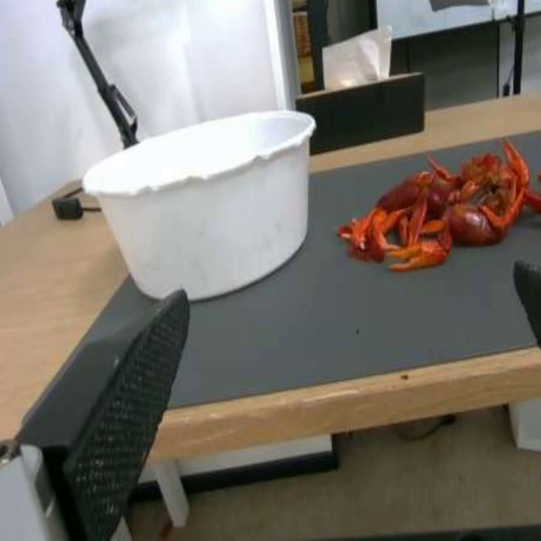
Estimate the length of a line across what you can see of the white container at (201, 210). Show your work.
True size ≈ 18.3 cm
Edge pixels: (115, 237), (307, 179)
Size in pixels = √((307 - 115)² + (237 - 179)²) = 201 px
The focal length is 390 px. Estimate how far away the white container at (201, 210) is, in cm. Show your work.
Depth = focal length × true size / size in pixels = 390 × 18.3 / 201 = 35.5 cm
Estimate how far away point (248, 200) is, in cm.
34.3
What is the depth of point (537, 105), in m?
0.75
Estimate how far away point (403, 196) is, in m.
0.43
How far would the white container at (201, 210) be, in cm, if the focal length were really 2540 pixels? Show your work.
Depth = focal length × true size / size in pixels = 2540 × 18.3 / 201 = 231.3 cm
